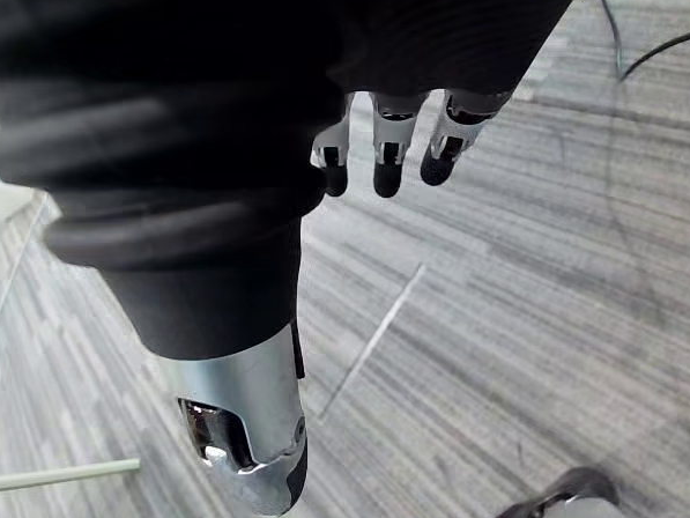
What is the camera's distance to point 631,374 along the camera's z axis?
0.41 meters

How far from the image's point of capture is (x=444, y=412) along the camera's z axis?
1.599ft

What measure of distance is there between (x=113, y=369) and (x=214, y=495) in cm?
46.2

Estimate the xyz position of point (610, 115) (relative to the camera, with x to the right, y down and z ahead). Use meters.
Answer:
(0.391, -0.211, 0.534)

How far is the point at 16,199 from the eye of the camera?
1.48 meters

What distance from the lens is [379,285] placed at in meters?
0.61

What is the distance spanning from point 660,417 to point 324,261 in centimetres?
51.9

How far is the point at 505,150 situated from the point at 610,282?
257 mm

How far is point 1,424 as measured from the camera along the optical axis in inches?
40.32

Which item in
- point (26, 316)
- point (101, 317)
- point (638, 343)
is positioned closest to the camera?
point (638, 343)

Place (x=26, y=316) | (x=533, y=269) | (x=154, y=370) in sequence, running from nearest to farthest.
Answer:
(x=533, y=269)
(x=154, y=370)
(x=26, y=316)

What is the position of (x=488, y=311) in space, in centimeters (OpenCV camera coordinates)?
(20.8, 7.6, 51.2)

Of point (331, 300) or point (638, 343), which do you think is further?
point (331, 300)

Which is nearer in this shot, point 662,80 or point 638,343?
point 638,343

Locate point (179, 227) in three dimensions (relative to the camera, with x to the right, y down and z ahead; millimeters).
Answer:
(-23, -4, 49)

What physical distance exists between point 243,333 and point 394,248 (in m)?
0.57

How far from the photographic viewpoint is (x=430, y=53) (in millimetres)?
76

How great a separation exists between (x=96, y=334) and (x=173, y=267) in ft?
3.73

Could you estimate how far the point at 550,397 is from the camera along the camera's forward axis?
0.44 metres

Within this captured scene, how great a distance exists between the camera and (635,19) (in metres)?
0.56

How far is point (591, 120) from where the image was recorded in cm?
54.4

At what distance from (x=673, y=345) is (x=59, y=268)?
5.107 ft

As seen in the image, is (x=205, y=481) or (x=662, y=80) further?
(x=205, y=481)
